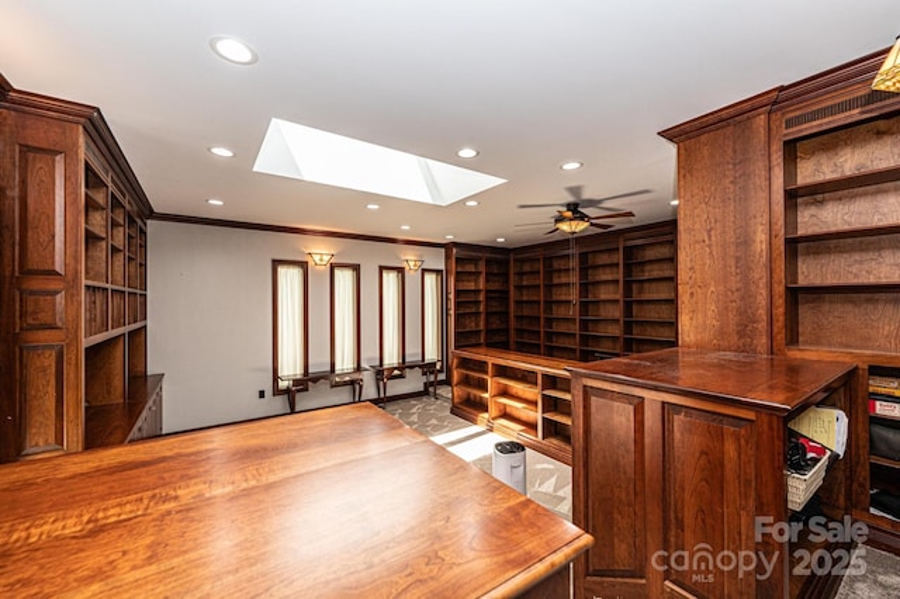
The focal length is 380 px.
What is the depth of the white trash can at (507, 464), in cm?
244.7
